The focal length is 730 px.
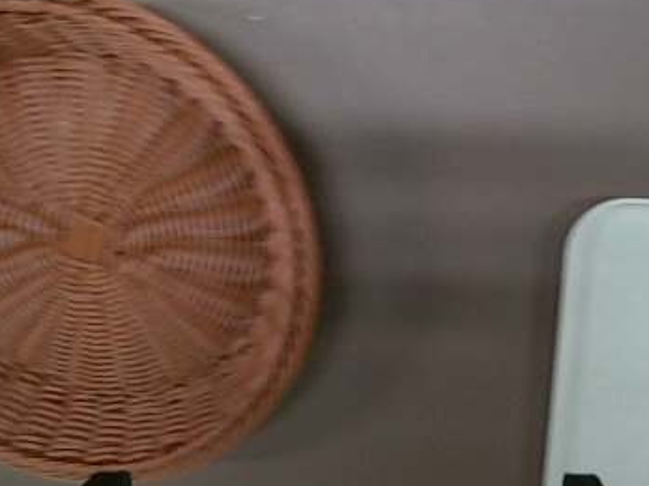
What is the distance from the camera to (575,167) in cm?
40.9

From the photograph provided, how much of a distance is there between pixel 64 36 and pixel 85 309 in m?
0.167

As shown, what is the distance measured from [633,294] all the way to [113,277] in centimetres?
31.9

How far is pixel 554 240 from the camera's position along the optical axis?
1.392 ft

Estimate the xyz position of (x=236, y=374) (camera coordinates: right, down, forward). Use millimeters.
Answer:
(-52, 80, 450)

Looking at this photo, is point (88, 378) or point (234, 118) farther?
point (88, 378)

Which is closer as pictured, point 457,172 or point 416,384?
point 457,172

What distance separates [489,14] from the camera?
394mm

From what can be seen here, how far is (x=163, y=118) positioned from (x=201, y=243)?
0.249 feet

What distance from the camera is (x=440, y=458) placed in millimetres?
481

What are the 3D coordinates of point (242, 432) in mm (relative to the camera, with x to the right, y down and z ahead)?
(-47, 111, 431)

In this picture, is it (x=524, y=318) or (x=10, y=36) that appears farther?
(x=524, y=318)

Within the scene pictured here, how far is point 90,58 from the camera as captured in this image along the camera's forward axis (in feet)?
1.389

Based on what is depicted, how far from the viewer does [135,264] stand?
1.500 ft

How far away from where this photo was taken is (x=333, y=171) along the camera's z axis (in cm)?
43.4

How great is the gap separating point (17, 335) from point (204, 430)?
5.62 inches

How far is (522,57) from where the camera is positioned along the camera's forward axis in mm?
397
